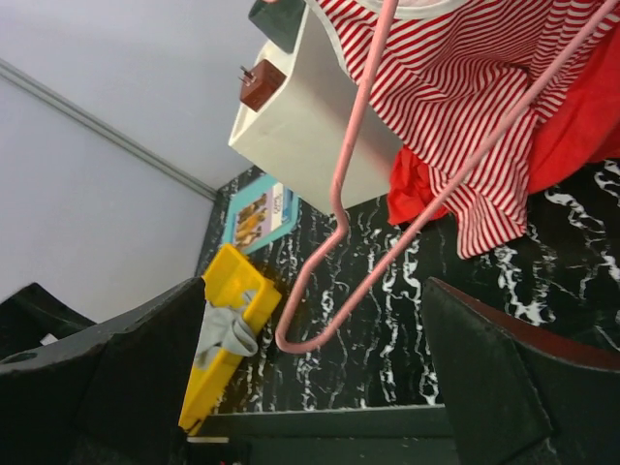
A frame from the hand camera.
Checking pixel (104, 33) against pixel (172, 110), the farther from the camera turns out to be pixel (172, 110).
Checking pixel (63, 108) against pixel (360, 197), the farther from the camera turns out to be pixel (63, 108).
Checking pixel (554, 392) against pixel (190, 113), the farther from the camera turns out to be pixel (190, 113).
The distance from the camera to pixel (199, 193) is 125.2 cm.
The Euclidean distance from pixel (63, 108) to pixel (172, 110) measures 28.7 cm.
